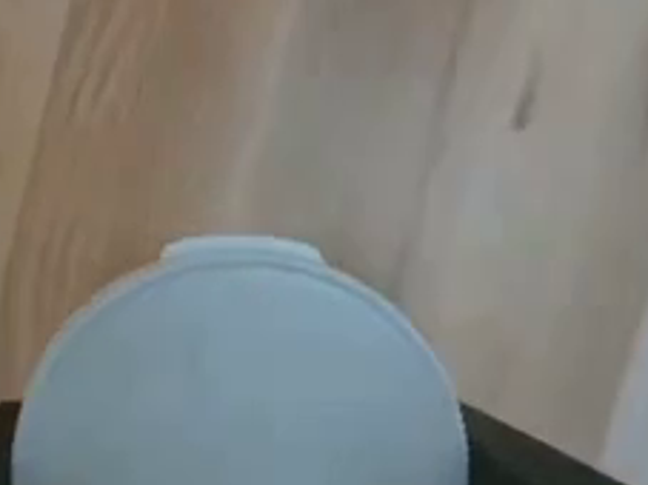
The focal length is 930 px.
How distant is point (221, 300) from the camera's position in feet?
0.29

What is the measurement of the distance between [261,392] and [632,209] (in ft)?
0.45

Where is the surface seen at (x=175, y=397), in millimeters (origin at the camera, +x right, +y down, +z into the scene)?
(-14, 15, 86)

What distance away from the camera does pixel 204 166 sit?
18.5 centimetres

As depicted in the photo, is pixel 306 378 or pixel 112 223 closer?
pixel 306 378

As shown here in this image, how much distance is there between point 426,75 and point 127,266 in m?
0.07

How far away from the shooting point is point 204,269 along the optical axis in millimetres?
88

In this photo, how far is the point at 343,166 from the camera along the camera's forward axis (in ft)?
0.63

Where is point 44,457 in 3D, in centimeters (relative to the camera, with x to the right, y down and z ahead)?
(-2.6, 2.0, 8.4)

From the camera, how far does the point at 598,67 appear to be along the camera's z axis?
203 millimetres

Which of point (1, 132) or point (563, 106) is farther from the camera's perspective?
point (563, 106)

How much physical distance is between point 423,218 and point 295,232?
2.6 cm

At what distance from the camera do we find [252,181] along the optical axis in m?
0.19

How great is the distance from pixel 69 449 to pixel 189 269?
0.02m

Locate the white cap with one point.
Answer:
(238, 466)

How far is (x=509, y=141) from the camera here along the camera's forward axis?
19.9cm

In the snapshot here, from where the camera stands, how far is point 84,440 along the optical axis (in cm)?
8.5
